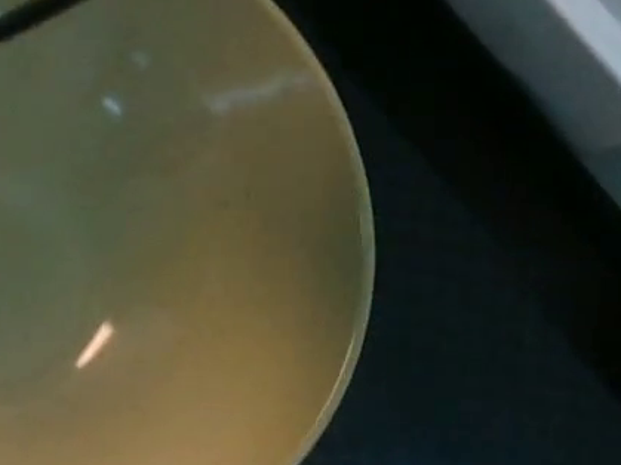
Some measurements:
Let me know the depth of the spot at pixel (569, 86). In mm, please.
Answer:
509
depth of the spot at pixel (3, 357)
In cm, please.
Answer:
44.4
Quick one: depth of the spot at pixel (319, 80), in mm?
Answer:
420
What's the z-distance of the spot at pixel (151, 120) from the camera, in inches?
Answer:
17.6
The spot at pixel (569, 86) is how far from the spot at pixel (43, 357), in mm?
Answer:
214
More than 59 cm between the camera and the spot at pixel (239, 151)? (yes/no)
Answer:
no
